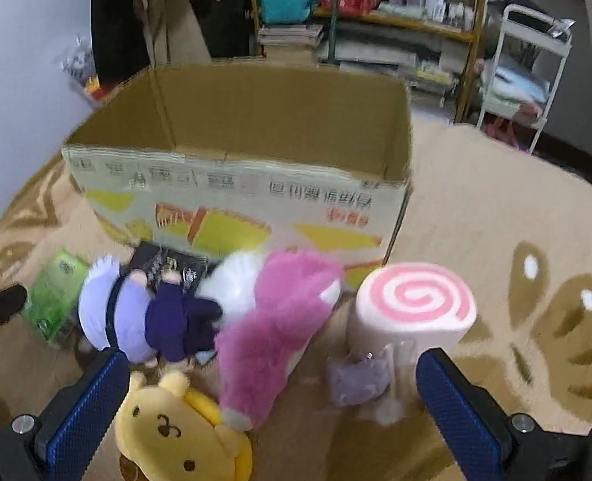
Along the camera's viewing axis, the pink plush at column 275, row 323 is 17.9 cm out.
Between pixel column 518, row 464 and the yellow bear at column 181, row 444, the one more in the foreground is pixel column 518, row 464.
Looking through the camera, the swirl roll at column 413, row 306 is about 19.1 cm away.
